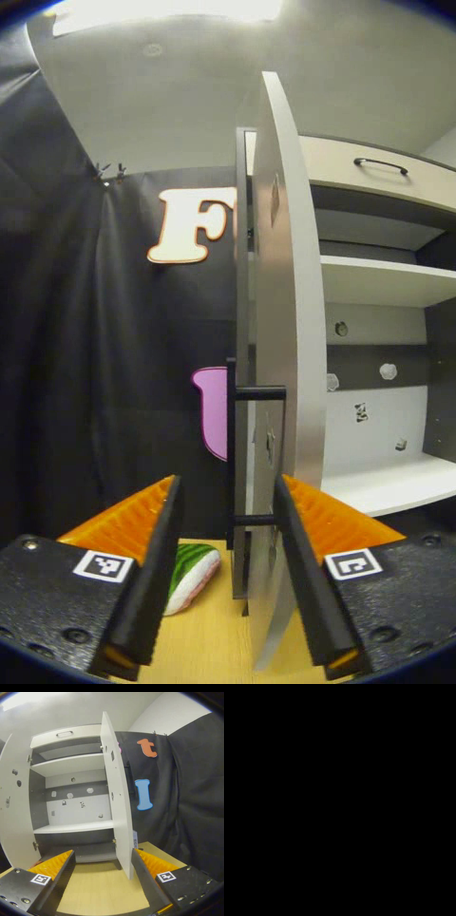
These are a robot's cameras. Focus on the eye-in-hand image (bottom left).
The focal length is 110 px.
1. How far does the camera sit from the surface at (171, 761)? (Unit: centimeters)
About 91.9 cm.
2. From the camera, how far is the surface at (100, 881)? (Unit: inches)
About 17.6 in.
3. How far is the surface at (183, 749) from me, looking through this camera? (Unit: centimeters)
About 78.0 cm.
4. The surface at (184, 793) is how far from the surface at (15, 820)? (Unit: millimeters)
About 1314 mm.
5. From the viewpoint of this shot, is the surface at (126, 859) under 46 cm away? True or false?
True.
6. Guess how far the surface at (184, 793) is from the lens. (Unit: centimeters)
About 88.2 cm.
